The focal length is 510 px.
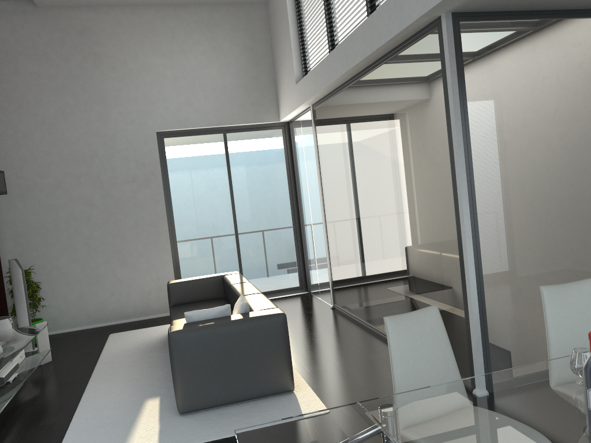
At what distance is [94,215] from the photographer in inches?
285

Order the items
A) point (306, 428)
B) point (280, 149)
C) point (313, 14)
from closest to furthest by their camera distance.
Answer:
point (306, 428)
point (313, 14)
point (280, 149)

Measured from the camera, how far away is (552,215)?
12.3 ft

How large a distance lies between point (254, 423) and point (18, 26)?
6.30 m

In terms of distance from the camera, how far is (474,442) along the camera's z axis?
64.5 inches

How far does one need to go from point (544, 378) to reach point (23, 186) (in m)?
6.94

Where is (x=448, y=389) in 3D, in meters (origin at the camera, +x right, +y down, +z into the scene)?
(0.62, 0.68, 2.07)

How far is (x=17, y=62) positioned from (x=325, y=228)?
15.6 ft

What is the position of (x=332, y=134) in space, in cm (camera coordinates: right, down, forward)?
(44, -103, 604)

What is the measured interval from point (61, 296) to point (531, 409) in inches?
266

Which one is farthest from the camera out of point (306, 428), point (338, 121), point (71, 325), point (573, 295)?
point (71, 325)

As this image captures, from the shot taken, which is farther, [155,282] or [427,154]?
[155,282]

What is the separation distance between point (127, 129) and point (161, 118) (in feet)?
1.66

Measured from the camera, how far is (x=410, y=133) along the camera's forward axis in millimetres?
4195

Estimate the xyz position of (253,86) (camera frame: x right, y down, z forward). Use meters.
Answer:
(-0.63, -2.04, 7.76)

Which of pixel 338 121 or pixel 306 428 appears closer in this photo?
pixel 306 428

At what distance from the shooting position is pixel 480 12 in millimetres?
3561

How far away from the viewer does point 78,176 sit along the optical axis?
718 cm

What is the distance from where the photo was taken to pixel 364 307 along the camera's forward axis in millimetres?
5717

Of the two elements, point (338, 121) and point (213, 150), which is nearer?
point (338, 121)

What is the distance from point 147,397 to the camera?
4.34 metres

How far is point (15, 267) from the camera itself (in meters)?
6.19

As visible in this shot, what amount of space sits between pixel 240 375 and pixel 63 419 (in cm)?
150
